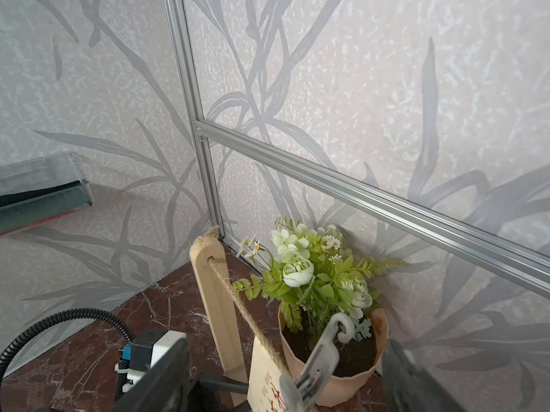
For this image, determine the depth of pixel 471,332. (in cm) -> 38.8
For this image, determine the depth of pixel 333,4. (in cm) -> 34.6
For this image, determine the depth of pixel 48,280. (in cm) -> 62.5
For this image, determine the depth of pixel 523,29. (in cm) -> 22.9
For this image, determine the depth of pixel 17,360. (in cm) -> 63.7
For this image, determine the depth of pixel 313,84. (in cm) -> 42.0
